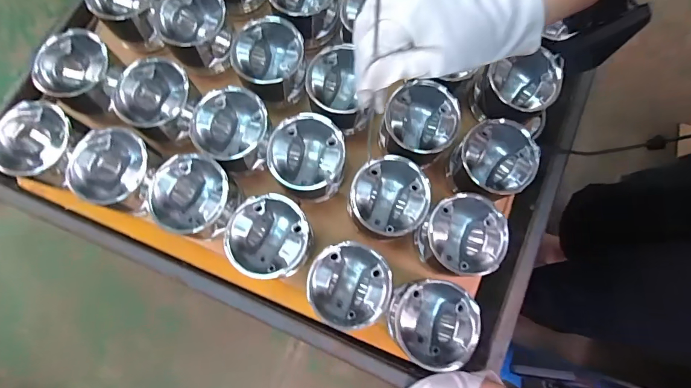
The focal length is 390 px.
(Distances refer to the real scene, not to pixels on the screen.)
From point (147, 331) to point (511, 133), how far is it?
1.074 meters

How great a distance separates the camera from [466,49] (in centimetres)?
27.9

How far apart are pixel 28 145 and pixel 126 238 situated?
16.4 cm

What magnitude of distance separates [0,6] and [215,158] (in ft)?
4.888

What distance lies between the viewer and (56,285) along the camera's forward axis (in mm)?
1209

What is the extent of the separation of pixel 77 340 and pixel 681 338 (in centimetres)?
136.9

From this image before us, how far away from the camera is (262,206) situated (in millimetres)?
452

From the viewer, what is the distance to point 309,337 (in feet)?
1.584

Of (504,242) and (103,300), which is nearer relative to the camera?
(504,242)

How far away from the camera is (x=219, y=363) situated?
1.069m

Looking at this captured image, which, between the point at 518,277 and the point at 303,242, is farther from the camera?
the point at 518,277

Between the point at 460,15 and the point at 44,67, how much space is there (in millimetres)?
510

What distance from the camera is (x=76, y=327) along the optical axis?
1.124m

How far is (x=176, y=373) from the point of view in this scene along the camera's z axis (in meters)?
1.045

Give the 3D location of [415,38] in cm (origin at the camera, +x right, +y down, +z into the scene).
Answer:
(5.0, -11.0, 27.3)

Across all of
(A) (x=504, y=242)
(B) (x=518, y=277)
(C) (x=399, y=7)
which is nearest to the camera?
(C) (x=399, y=7)

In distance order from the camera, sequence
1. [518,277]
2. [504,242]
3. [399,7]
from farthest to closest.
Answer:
[518,277] → [504,242] → [399,7]

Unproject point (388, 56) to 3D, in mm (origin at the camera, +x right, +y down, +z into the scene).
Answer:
(31, -99, 279)

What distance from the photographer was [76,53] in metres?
0.502

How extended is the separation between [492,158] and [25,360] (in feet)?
4.345

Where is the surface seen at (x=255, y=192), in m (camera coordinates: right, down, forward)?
(-0.119, -0.002, 0.511)

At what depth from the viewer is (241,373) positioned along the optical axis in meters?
1.070
